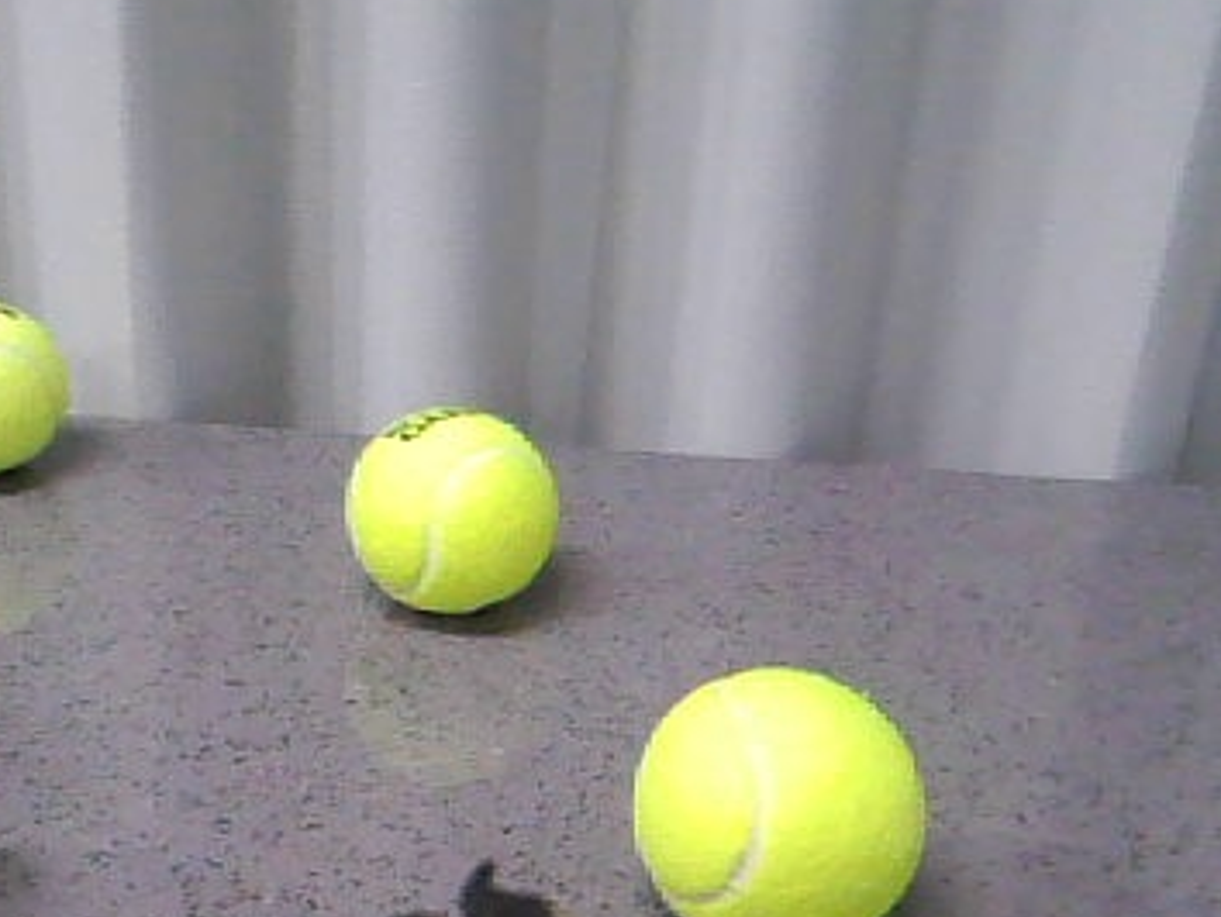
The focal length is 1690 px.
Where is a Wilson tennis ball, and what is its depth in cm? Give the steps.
Pixel: (453, 494)
Opposite edges: (346, 510), (557, 510)
Apparent size = 557 − 346 = 211 px
Real size ≈ 6.7 cm
Depth = focal length × real size ÷ apparent size = 1690 × 6.7 ÷ 211 = 53.7 cm
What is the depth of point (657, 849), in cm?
39.5
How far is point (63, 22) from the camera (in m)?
0.636
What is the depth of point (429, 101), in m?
0.647
